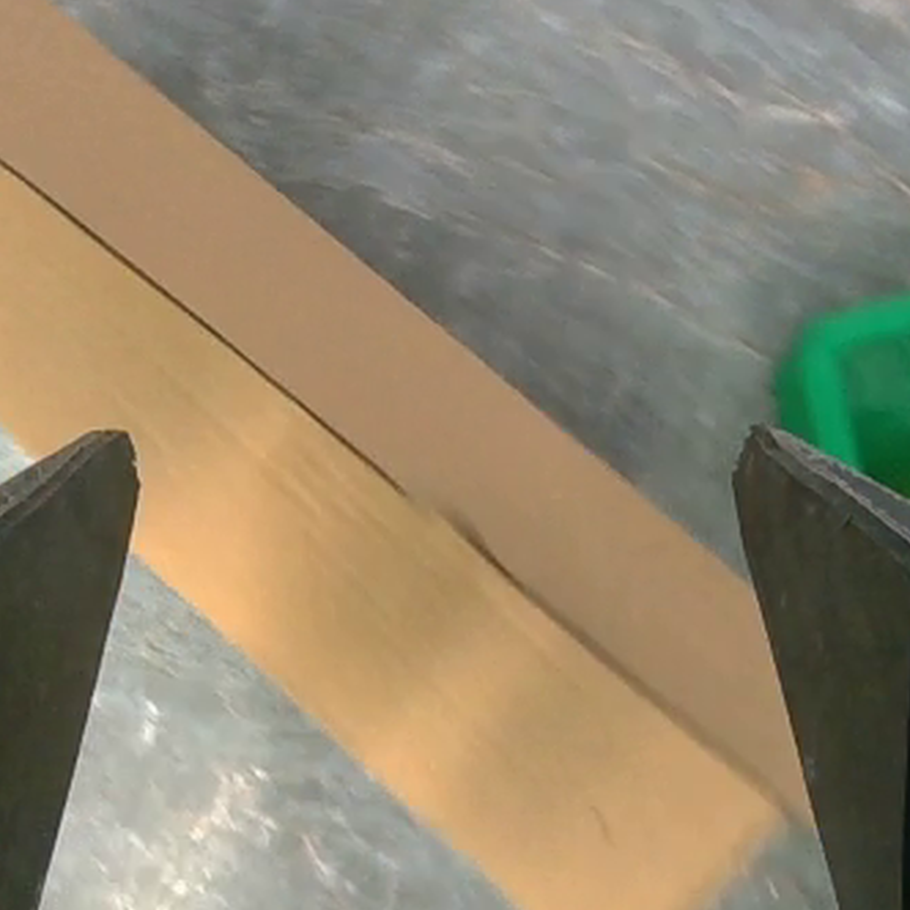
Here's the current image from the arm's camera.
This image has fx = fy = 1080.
The cardboard at 546,667 is the target. Which way does the green tray at 886,379 have to move in the image to reach it, right or left? Left
in the photo, does the cardboard at 546,667 have to go down or up to get to the green tray at 886,379? Up
Which is it for the green tray at 886,379 to reach the cardboard at 546,667: farther from the camera, or closer to it? Closer
